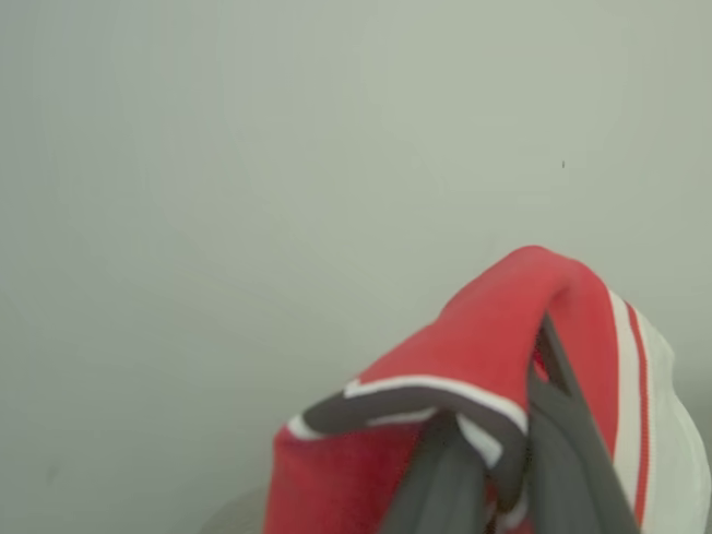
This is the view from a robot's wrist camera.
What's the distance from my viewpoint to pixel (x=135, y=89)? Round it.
23 inches
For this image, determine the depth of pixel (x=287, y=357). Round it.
28 inches
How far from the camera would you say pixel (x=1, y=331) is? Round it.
27 inches
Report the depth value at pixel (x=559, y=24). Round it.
22 inches
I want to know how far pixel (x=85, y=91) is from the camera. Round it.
23 inches
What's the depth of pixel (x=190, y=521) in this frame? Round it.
31 inches
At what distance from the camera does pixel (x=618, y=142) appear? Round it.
24 inches
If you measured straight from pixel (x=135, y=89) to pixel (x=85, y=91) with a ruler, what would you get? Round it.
2 inches
